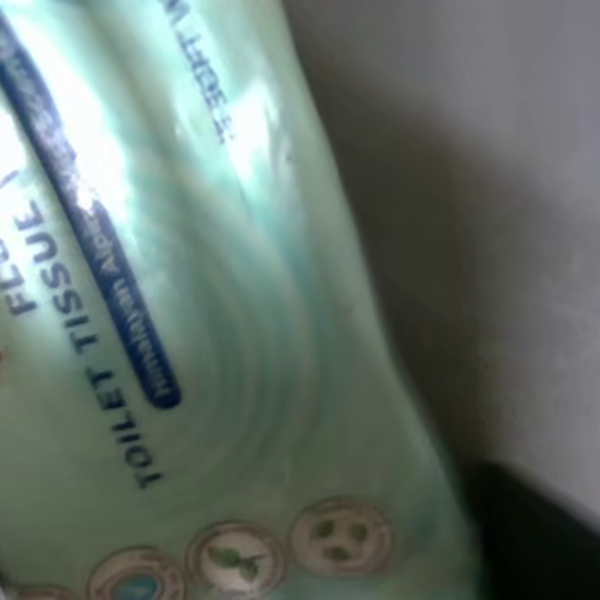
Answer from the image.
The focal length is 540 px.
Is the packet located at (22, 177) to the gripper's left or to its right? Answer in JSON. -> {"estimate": "left"}
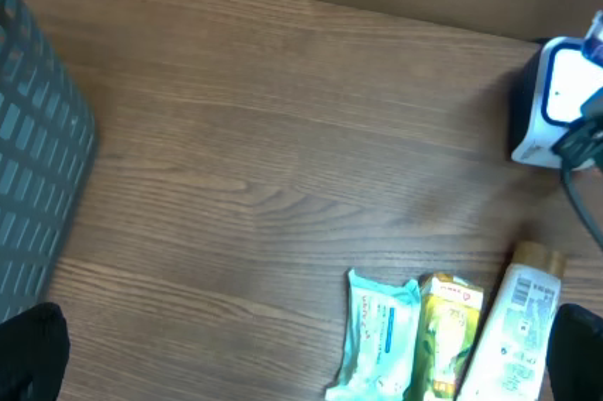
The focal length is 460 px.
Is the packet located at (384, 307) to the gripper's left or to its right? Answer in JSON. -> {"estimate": "right"}
